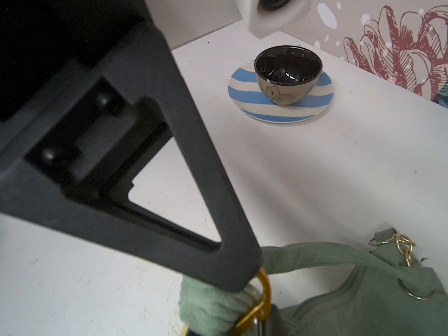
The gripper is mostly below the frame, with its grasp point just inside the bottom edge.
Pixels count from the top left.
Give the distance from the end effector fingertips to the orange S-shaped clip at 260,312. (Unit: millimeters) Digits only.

16

